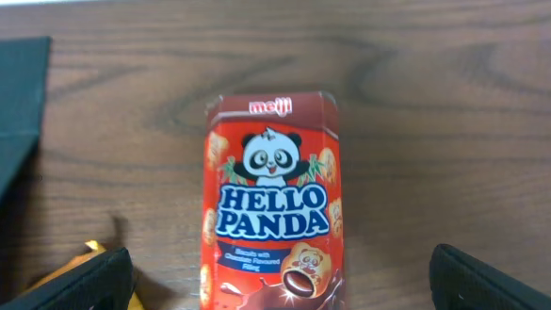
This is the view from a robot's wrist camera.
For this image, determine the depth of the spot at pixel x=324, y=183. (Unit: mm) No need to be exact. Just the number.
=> 160
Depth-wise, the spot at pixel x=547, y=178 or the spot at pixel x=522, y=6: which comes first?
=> spot at pixel x=547, y=178
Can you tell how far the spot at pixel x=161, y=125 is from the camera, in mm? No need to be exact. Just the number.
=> 214
